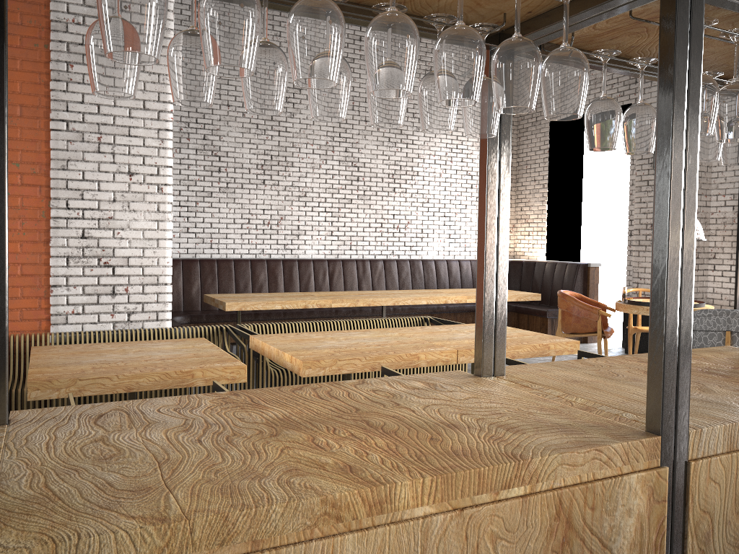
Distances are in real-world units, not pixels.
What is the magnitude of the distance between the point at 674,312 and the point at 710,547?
1.67 ft

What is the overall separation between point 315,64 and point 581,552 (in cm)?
98

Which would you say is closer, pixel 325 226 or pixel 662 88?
pixel 662 88

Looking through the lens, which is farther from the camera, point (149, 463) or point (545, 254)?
point (545, 254)

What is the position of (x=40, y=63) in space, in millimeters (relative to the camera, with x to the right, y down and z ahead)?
(-2298, -1396, 4464)

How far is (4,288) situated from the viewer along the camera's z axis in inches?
48.7

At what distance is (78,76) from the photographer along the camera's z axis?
4548 mm

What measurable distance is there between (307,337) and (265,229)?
4.87m

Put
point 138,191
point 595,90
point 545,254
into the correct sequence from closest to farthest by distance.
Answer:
point 138,191 < point 595,90 < point 545,254

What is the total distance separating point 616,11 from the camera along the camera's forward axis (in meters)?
1.43

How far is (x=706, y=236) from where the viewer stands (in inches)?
302

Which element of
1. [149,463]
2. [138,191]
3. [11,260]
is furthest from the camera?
[138,191]

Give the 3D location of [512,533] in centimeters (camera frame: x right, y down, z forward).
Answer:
(24, 46, 108)

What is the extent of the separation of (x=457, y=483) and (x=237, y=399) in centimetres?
63

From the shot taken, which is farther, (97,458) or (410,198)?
(410,198)

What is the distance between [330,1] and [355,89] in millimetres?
8644

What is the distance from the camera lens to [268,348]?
395 cm

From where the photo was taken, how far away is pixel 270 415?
135 cm

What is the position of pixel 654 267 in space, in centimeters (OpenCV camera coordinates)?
(56, 1, 127)

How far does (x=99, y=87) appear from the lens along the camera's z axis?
1.18m

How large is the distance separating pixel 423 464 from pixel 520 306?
27.8ft

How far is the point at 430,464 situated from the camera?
107 centimetres

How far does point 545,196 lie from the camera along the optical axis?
403 inches
